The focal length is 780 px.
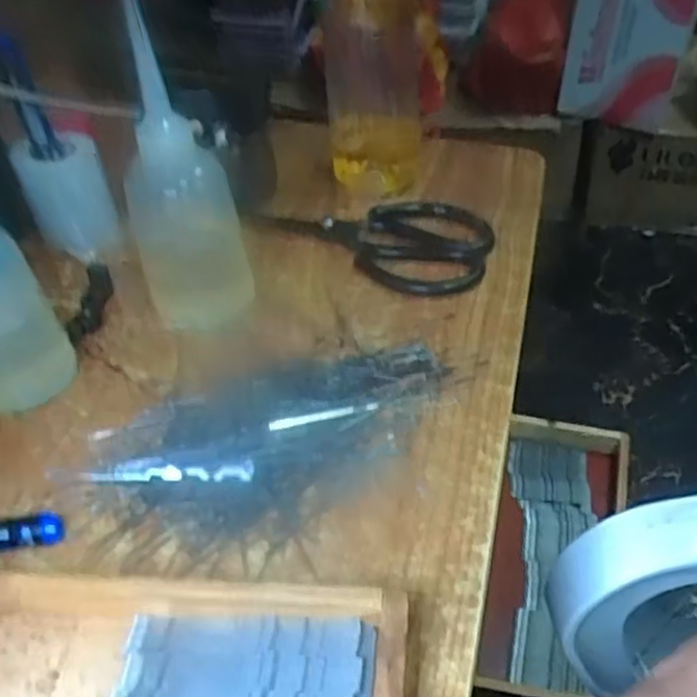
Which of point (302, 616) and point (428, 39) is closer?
point (302, 616)

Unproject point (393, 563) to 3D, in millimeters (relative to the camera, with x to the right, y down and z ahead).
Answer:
(22, 107, 377)

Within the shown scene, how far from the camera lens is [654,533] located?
0.483 m

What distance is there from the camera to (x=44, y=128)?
0.562m

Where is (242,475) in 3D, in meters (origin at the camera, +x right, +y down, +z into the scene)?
(-0.055, 0.068, 0.416)

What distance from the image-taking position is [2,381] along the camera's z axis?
1.529 feet

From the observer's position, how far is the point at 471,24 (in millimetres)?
2335

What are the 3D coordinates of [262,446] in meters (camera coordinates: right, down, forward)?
(-0.045, 0.054, 0.428)

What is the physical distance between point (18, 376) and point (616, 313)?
147.1 cm

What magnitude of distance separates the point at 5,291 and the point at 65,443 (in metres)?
0.086

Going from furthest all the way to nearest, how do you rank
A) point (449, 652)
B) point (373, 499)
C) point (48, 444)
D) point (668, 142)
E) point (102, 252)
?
1. point (668, 142)
2. point (102, 252)
3. point (48, 444)
4. point (373, 499)
5. point (449, 652)

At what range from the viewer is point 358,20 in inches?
23.93

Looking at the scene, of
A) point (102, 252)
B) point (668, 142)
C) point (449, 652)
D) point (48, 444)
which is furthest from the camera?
point (668, 142)

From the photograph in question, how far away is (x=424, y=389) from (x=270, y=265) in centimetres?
16.0

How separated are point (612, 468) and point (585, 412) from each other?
0.358m

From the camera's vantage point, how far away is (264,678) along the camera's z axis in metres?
0.323

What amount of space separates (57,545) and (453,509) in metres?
0.196

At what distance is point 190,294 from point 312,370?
0.104 m

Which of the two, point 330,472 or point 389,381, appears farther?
point 389,381

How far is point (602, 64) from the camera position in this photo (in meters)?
1.780

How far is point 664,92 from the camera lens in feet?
6.061

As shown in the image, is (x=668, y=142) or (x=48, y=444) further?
(x=668, y=142)

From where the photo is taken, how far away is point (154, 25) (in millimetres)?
1847
